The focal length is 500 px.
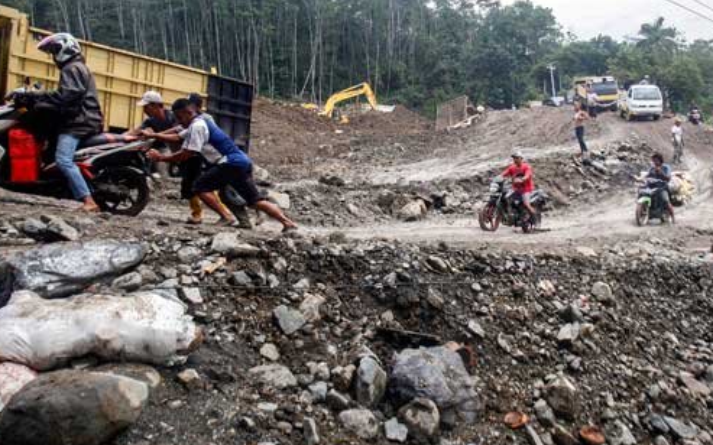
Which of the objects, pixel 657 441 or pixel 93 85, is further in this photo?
pixel 93 85

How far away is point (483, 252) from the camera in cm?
507

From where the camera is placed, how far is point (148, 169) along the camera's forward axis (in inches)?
230

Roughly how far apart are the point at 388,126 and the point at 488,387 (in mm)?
22580

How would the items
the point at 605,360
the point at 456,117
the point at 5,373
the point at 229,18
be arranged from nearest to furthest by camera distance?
the point at 5,373 → the point at 605,360 → the point at 456,117 → the point at 229,18

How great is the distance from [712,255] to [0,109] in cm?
876

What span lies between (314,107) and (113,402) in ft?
79.2

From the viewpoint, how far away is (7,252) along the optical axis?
132 inches

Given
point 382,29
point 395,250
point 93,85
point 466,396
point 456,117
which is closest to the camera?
point 466,396

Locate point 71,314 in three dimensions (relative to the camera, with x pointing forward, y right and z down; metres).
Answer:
(2.71, -1.46, 0.47)

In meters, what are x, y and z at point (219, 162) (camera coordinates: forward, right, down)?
(5.23, -1.39, -0.62)

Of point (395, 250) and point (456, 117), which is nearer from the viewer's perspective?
point (395, 250)

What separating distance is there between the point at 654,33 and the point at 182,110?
58189 mm

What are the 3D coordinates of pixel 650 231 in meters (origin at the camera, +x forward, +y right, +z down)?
(8.41, 5.23, 0.16)

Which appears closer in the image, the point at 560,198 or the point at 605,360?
the point at 605,360

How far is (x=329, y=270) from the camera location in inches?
159

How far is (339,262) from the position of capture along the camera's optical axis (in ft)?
13.5

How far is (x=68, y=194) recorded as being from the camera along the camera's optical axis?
543 centimetres

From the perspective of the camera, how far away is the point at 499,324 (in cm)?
390

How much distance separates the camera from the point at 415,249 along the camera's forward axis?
480cm

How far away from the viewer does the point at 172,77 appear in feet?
35.6

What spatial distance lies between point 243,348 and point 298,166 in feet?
42.4

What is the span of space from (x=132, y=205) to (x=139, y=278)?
255 cm
